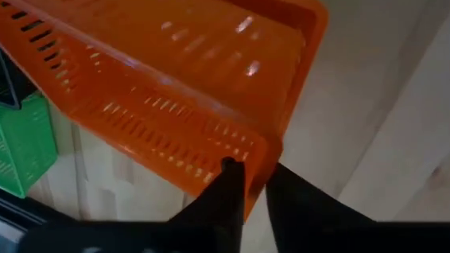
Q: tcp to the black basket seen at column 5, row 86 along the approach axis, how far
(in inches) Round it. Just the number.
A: 5
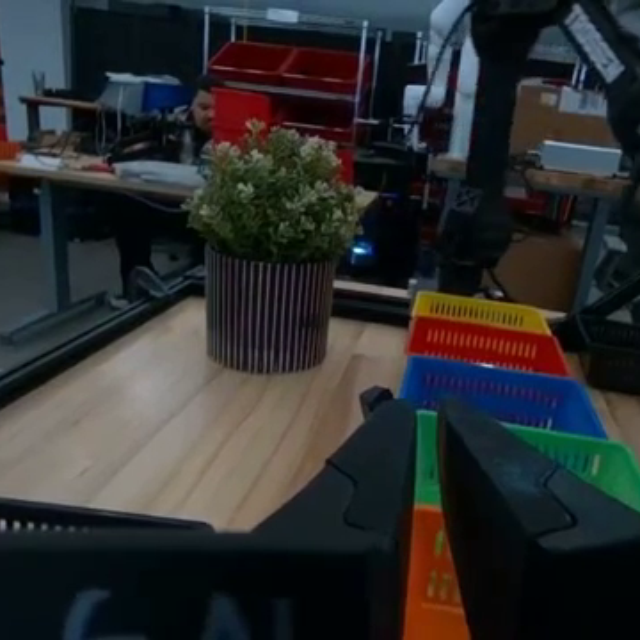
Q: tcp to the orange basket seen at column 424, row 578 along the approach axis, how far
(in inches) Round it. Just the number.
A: 6
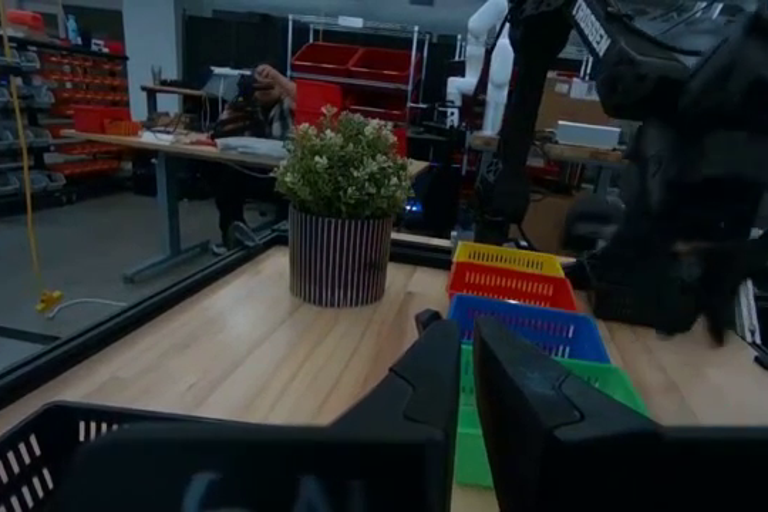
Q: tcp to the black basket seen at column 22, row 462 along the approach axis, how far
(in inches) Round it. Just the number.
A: 5
